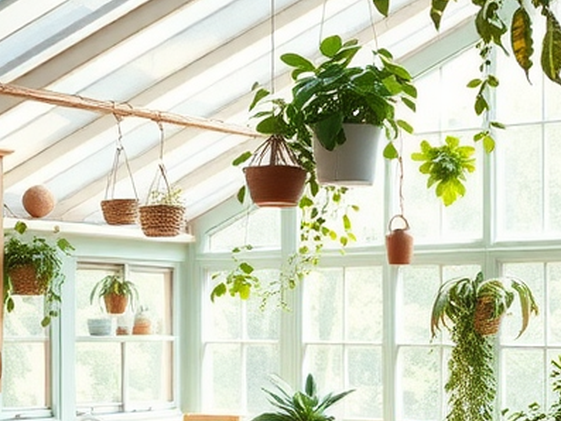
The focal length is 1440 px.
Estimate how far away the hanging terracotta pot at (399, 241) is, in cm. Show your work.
Edge pixels: (398, 215), (401, 267)
Real size ≈ 26.8 cm
Size in the image = √((401 − 398)² + (267 − 215)²) = 52 px
Distance from the camera = focal length × real size / size in the image = 1440 × 26.8 / 52 = 742.2 cm
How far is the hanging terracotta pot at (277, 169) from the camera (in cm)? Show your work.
Edge pixels: (274, 137), (274, 208)
Real size ≈ 25.3 cm
Size in the image = 208 − 137 = 71 px
Distance from the camera = focal length × real size / size in the image = 1440 × 25.3 / 71 = 513.1 cm
